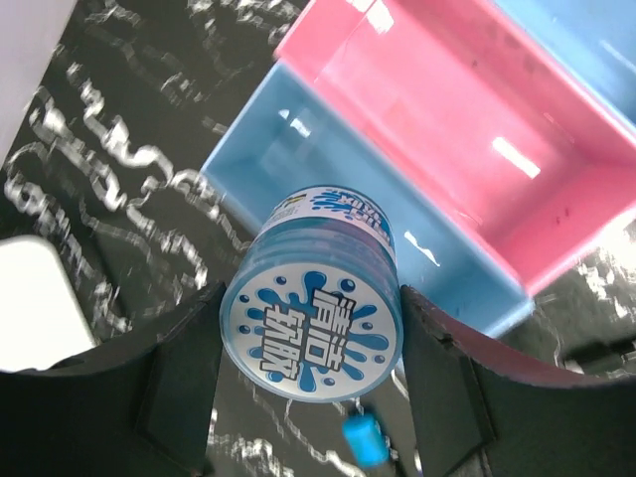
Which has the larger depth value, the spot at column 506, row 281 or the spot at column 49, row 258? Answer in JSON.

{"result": "spot at column 49, row 258"}

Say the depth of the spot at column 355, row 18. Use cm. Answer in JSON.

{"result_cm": 23.3}

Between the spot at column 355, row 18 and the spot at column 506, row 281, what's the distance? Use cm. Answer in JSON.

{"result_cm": 17.6}

